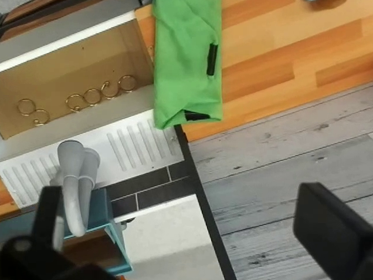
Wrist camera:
I'd like the distance from the camera to the sink at pixel (83, 124). Answer in centimeters. Round it. Just the number. 77
What's the distance to the point at (57, 121) from the camera position? Answer in centimeters. Round it. Just the number. 82
Now find how far the sink at pixel (83, 124) is from the point at (57, 121). Answer in centimeters. Round it. Just the number. 8
The point at (174, 5) further away than the point at (144, 148)? Write 1 for yes and 0 for no. 0
